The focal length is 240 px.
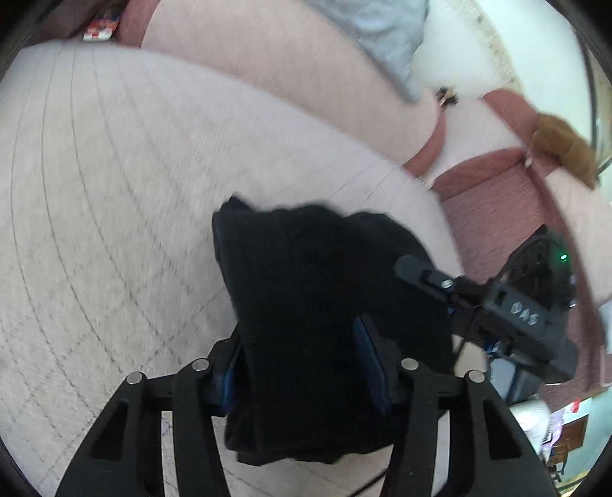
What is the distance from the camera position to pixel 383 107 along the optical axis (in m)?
0.387

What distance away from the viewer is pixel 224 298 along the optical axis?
0.149 metres

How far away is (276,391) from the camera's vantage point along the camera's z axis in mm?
88

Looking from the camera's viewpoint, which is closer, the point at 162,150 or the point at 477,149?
the point at 162,150

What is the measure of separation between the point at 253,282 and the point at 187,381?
0.060 m

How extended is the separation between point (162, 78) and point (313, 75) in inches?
10.04

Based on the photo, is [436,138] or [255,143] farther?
[436,138]

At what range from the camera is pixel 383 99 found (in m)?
0.372

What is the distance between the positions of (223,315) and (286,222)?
7.2 cm

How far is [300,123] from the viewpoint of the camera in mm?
314

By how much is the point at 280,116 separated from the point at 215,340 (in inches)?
11.64

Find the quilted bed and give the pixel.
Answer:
(95, 191)

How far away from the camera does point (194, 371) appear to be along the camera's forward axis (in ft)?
0.225

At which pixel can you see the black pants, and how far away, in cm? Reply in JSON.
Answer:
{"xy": [326, 291], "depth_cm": 13.4}

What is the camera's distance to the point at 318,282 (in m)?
0.134

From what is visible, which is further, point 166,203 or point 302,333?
point 166,203

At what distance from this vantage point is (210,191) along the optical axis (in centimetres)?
17.5

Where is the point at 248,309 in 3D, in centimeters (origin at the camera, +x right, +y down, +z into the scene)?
(-2.6, 2.4, 10.5)

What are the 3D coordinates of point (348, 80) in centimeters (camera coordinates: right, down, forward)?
(7.9, -32.3, 33.7)
